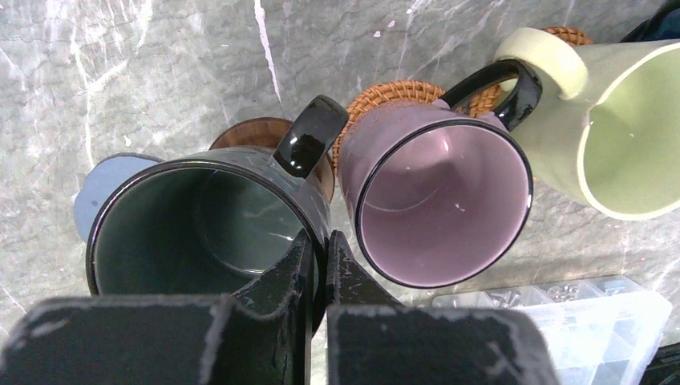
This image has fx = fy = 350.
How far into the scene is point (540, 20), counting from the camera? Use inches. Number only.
9.0
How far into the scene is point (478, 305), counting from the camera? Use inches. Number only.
11.8
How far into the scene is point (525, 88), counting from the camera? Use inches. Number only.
6.2
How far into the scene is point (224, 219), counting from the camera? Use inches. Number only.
7.2
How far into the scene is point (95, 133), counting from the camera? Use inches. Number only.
8.5
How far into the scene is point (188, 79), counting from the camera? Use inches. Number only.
8.4
